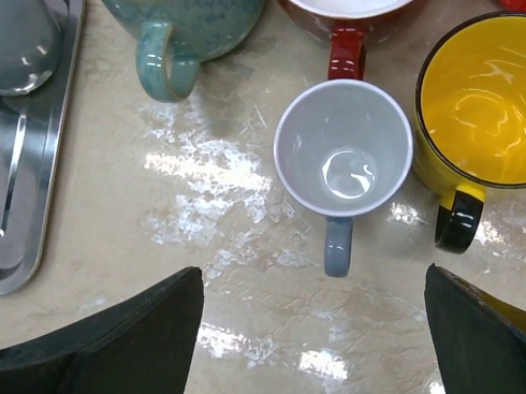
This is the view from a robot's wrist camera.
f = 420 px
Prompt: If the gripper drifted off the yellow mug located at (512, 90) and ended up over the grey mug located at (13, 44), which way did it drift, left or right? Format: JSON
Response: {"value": "left"}

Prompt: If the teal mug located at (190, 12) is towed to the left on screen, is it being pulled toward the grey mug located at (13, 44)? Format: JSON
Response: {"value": "yes"}

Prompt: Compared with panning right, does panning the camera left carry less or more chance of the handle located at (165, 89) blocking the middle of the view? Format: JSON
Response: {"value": "more"}

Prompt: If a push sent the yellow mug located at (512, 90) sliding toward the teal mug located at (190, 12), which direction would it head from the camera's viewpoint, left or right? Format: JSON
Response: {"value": "left"}

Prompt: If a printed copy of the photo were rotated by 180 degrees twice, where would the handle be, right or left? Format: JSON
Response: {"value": "left"}

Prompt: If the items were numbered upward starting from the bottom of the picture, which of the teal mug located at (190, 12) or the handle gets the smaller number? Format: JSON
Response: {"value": "the handle"}

